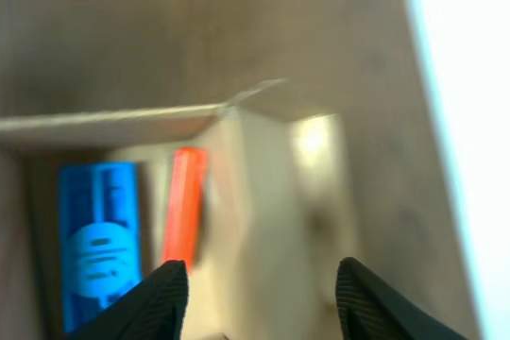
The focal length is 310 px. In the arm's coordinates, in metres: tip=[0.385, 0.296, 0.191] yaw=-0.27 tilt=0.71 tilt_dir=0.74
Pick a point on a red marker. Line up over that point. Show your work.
Red marker: pixel (181, 218)
Where the gripper would land: (172, 241)
Error right in the picture: about 0.005 m
Error up in the picture: about 0.018 m
Picture right, in the arm's axes = (cos(yaw), sin(yaw)) = (cos(-0.27), sin(-0.27)) = (0.964, -0.267)
Picture up, in the arm's axes = (-sin(yaw), cos(yaw)) = (0.267, 0.964)
Move = error right * picture right + error up * picture up = 0.005 * (0.964, -0.267) + 0.018 * (0.267, 0.964) = (0.010, 0.016) m
Target = tip + move = (0.385, 0.296) + (0.010, 0.016) = (0.395, 0.312) m
Distance to move = sqrt(0.010^2 + 0.016^2) = 0.019 m
Lined up before the move (within 0.02 m)? 0.019 < 0.02, so yes
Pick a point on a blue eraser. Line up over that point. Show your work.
Blue eraser: pixel (97, 185)
Where the gripper would land: (172, 241)
Error right in the picture: about -0.057 m
Error up in the picture: about 0.042 m
Picture right, in the arm's axes = (cos(yaw), sin(yaw)) = (cos(-0.27), sin(-0.27)) = (0.964, -0.267)
Picture up, in the arm's axes = (-sin(yaw), cos(yaw)) = (0.267, 0.964)
Move = error right * picture right + error up * picture up = -0.057 * (0.964, -0.267) + 0.042 * (0.267, 0.964) = (-0.044, 0.056) m
Target = tip + move = (0.385, 0.296) + (-0.044, 0.056) = (0.341, 0.352) m
Distance to move = sqrt((-0.044)^2 + 0.056^2) = 0.071 m
Lined up before the move (within 0.02 m)? 0.071 >= 0.02, so no
